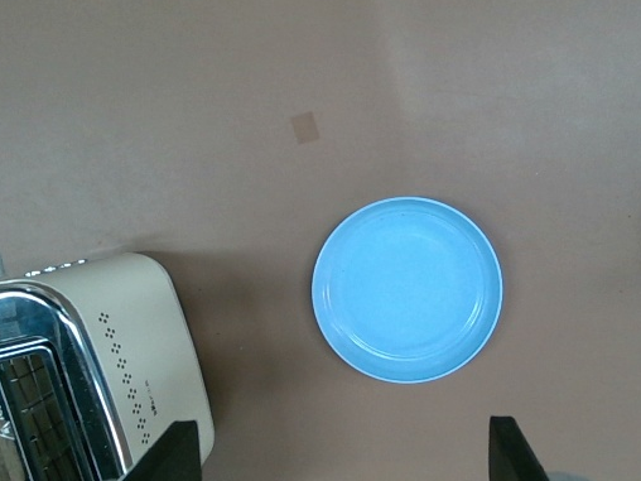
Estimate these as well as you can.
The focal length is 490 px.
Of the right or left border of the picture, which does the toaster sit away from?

right

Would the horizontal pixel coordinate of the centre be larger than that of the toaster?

yes

